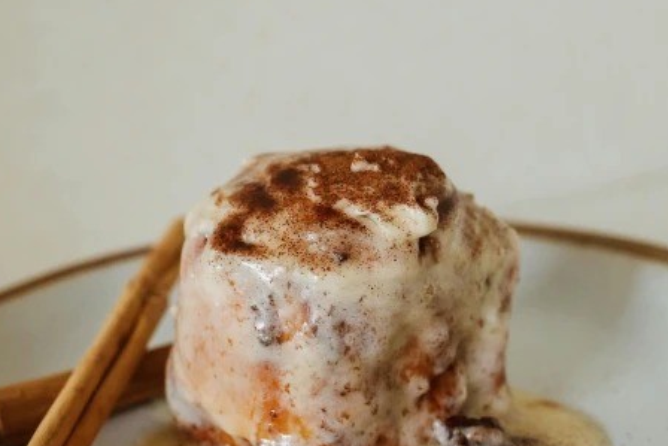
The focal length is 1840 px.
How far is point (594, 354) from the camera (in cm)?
41.6
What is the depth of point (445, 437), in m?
0.37
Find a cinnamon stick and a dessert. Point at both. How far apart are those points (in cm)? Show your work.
Cinnamon stick: pixel (90, 393), depth ≈ 38.0 cm
Dessert: pixel (343, 313), depth ≈ 35.7 cm
Offset across the image ≈ 5.5 cm
Depth offset = 38.0 - 35.7 = 2.3 cm
Total distance = √(offset across the image² + depth offset²) = √(5.5² + 2.3²) = 6.0 cm
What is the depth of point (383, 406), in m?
0.37
